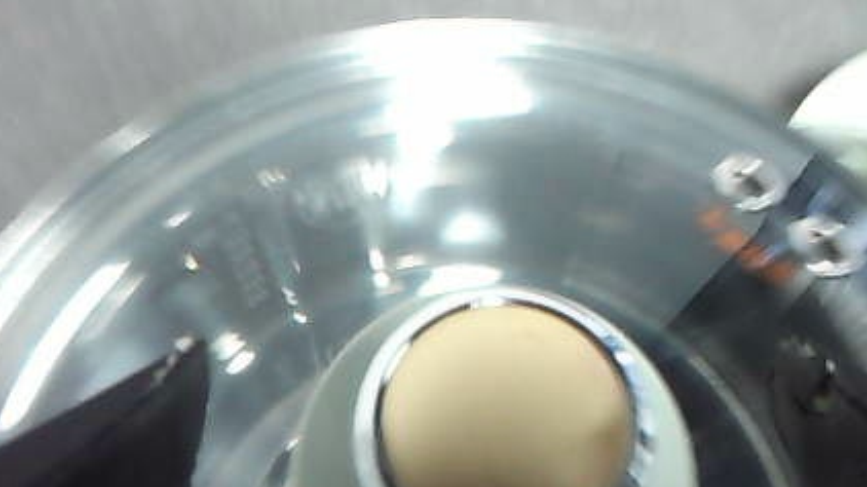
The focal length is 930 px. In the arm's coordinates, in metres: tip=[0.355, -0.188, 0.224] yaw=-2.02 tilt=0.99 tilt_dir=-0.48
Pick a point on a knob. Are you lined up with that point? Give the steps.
Knob: pixel (506, 430)
Going straight down, the gripper lands at: (490, 400)
Error right in the image ≈ 0.003 m
Error up in the image ≈ -0.004 m
Image right, in the arm's axes = (cos(yaw), sin(yaw)) = (cos(-2.02), sin(-2.02)) = (-0.434, -0.901)
Image up, in the arm's axes = (-sin(yaw), cos(yaw)) = (0.901, -0.434)
Move = error right × image right + error up × image up = 0.003 × (-0.434, -0.901) + (-0.004) × (0.901, -0.434) = (-0.005, -0.001) m
Target = tip + move = (0.355, -0.188) + (-0.005, -0.001) = (0.350, -0.189) m
Distance to move = √((-0.005)² + (-0.001)²) = 0.005 m
Lined up (within 0.02 m)? 0.005 < 0.02, so yes
